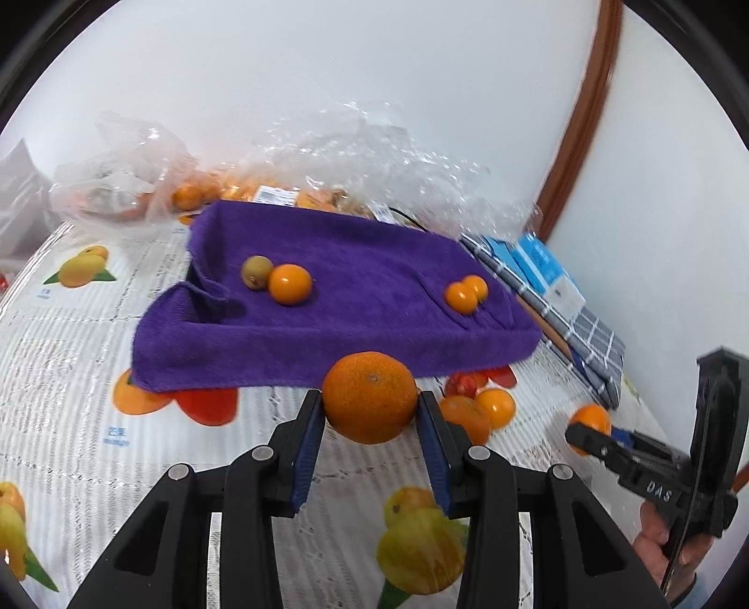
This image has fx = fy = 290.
### Is the pebbly-skinned orange near 370,396 too wide to fit between gripper fingers opened all the way to 2 centimeters?
Yes.

### Moving the pebbly-skinned orange near 370,396 so it sits at the plush purple towel near 356,305: farther from the camera, or closer to the camera?
farther

### Should the glossy kumquat go down or up in the frame in order to reach the pebbly-skinned orange near 370,396?
down

### To put the dull greenish fruit near 256,272 at the pebbly-skinned orange near 370,396, which way in the frame must it move? Answer with up or down.
down

